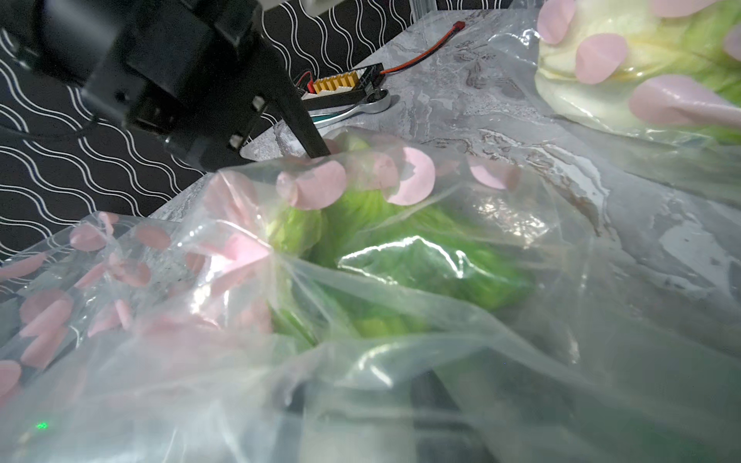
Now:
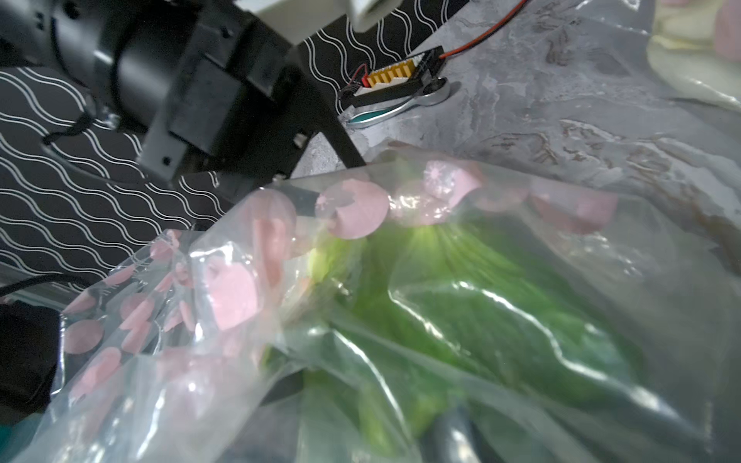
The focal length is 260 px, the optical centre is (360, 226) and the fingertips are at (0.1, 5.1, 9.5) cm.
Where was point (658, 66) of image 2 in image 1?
[542, 91]
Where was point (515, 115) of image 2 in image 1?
[445, 124]
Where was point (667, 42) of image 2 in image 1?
[547, 73]
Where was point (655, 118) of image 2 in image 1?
[542, 130]
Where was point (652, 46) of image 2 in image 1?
[538, 76]
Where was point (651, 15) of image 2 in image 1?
[537, 52]
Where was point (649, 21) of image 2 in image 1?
[536, 56]
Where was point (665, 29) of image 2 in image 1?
[546, 63]
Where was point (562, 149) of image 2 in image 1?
[481, 151]
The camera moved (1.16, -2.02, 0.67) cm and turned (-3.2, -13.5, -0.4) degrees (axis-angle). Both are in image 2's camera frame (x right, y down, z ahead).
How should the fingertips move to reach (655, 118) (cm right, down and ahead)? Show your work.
Match in image 1: (542, 130)
Lens distortion: small
Without the rotation = (542, 130) rotated by (3.2, 13.5, 0.4) degrees = (662, 89)
Parallax in y = 89 - 118 = -29 px
Pixels from centre = 89 - 226 = -137 px
Depth = (focal length * move down - pixels from centre * move ahead) / parallax = (260 * (-2.02) - (-137) * 0.67) / (-29) = (-525.2 - (-91.79)) / (-29) = -433.41 / (-29) = 14.9 cm
Right of the camera ≈ 17.0 cm
Down from the camera ≈ -5.8 cm
From the fingertips = (right, down, depth) - fingertips = (17.0, -5.8, 14.9) - (0.1, 5.1, 9.5) = (16.9, -10.9, 5.4) cm
Would the fingertips close on that exact spot? no
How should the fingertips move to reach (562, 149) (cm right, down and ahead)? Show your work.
Match in image 1: (481, 151)
Lens distortion: small
Without the rotation = (481, 151) rotated by (3.2, 13.5, 0.4) degrees = (571, 123)
Parallax in y = 123 - 149 = -26 px
Pixels from centre = 123 - 226 = -103 px
Depth = (focal length * move down - pixels from centre * move ahead) / parallax = (260 * (-2.02) - (-103) * 0.67) / (-26) = (-525.2 - (-69.01)) / (-26) = -456.19 / (-26) = 17.5 cm
Right of the camera ≈ 13.7 cm
Down from the camera ≈ -4.9 cm
From the fingertips = (right, down, depth) - fingertips = (13.7, -4.9, 17.5) - (0.1, 5.1, 9.5) = (13.6, -10.0, 8.0) cm
Would the fingertips close on that exact spot? no
